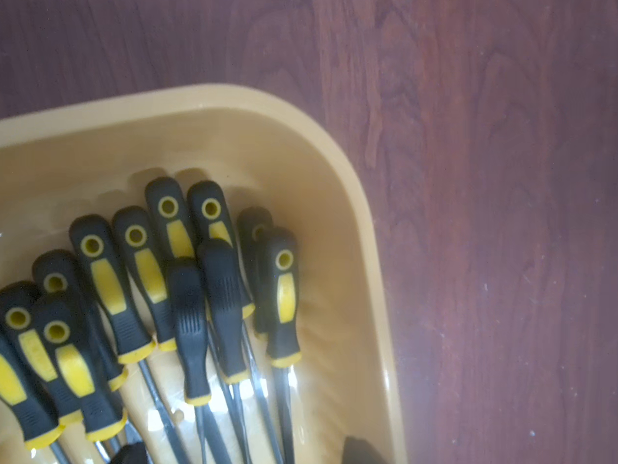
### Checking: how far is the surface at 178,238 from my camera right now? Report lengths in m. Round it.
Approximately 0.13 m.

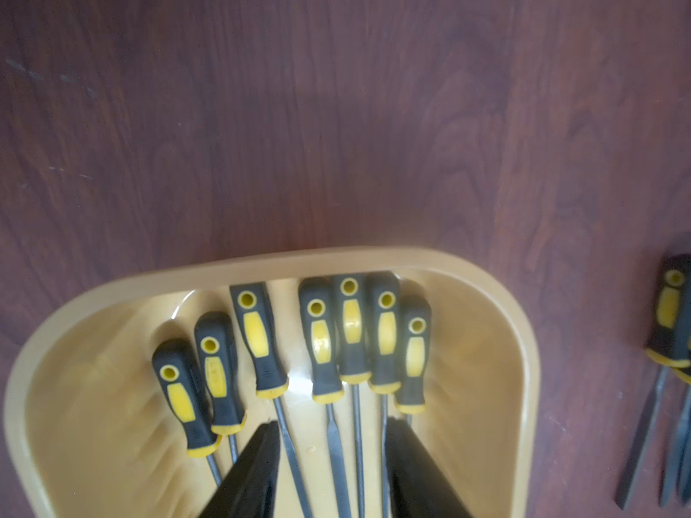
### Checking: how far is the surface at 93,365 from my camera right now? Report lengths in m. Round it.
Approximately 0.10 m.

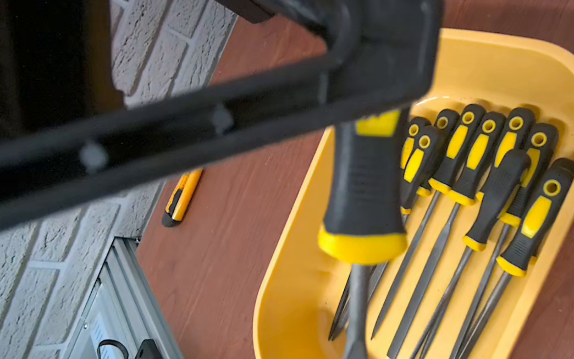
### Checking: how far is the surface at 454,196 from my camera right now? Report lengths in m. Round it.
Approximately 0.24 m.

